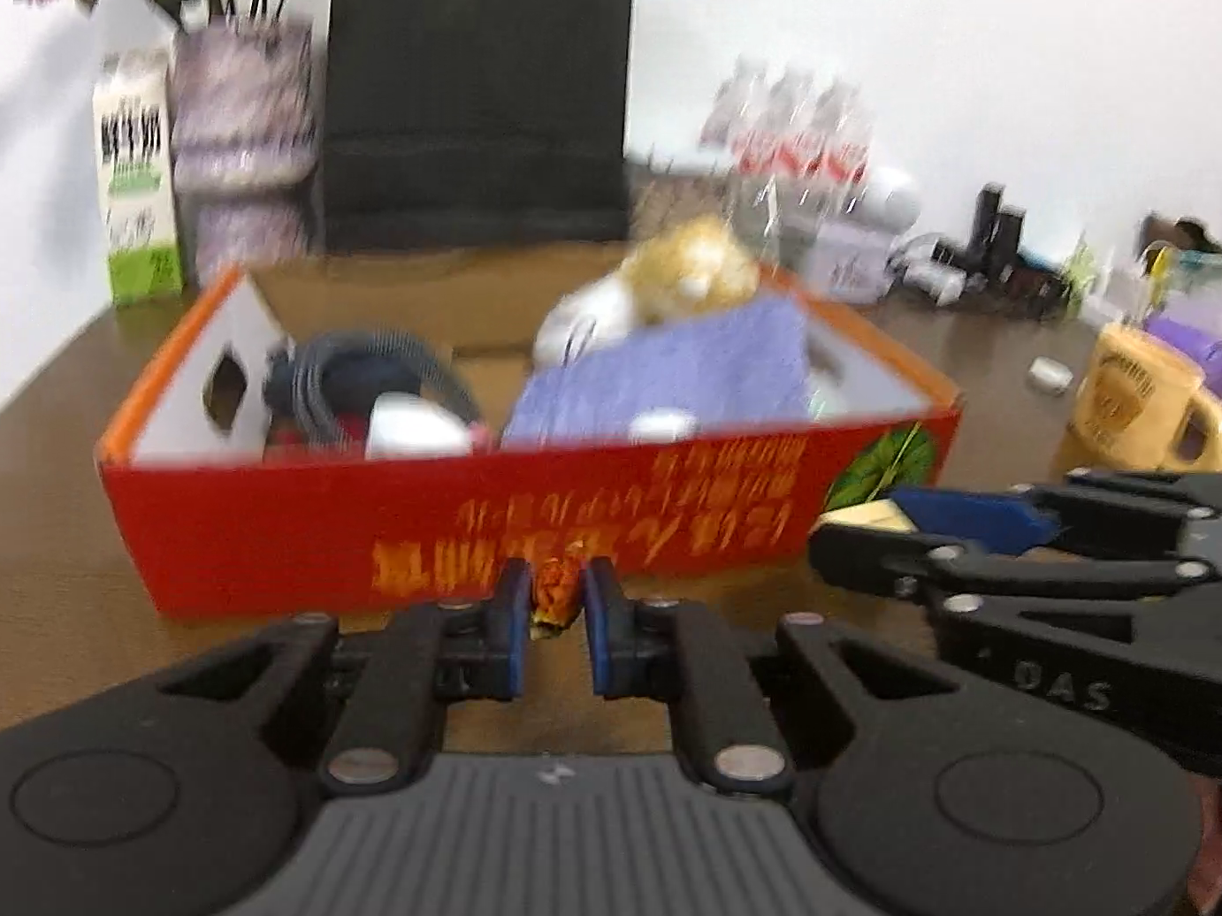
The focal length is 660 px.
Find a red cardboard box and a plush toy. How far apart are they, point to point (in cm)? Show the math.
Red cardboard box: pixel (228, 527), depth ~ 19.1 cm
Plush toy: pixel (690, 271), depth ~ 33.1 cm
Difference in the image plane ~ 20.5 cm
Depth difference = 33.1 - 19.1 = 14.0 cm
Total distance = sqrt(difference in the image plane**2 + depth difference**2) = sqrt(20.5**2 + 14.0**2) = 24.8 cm
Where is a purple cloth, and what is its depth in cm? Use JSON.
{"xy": [734, 367], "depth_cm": 29.0}
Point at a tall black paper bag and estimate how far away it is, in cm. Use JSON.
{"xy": [478, 52], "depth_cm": 48.6}
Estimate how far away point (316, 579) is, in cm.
20.9
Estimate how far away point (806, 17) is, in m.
0.611
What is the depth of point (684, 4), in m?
0.590
